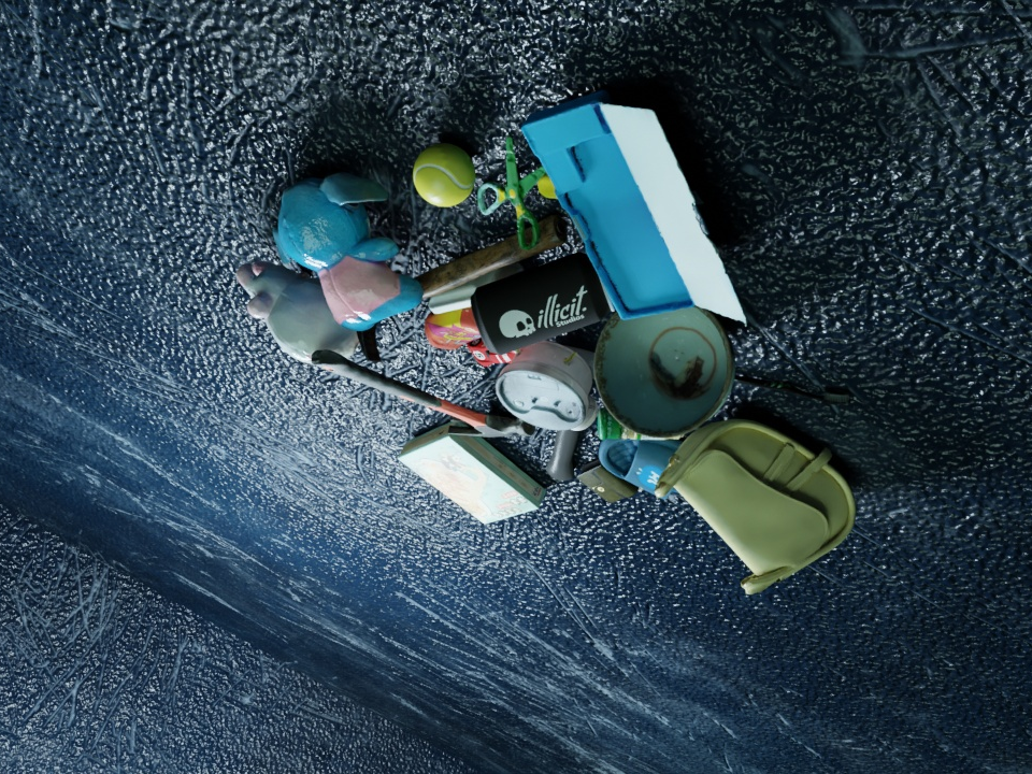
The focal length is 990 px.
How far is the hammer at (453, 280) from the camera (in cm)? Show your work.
Edges: (359, 343), (559, 216)
Actual size across the line of sight ≈ 27.8 cm
Apparent size = √((559 - 359)² + (343 - 216)²) = 237 px
Depth = focal length · actual size / apparent size = 990 · 27.8 / 237 = 116.1 cm
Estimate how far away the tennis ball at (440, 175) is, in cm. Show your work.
Edges: (444, 143), (444, 207)
Actual size across the line of sight ≈ 6.8 cm
Apparent size = 207 - 143 = 64 px
Depth = focal length · actual size / apparent size = 990 · 6.8 / 64 = 105.2 cm
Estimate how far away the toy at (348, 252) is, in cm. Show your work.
Edges: (309, 179), (364, 330)
Actual size across the line of sight ≈ 19.0 cm
Apparent size = √((364 - 309)² + (330 - 179)²) = 161 px
Depth = focal length · actual size / apparent size = 990 · 19.0 / 161 = 116.8 cm
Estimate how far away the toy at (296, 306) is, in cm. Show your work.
Edges: (260, 261), (347, 357)
Actual size across the line of sight ≈ 16.8 cm
Apparent size = √((347 - 260)² + (357 - 261)²) = 130 px
Depth = focal length · actual size / apparent size = 990 · 16.8 / 130 = 127.9 cm
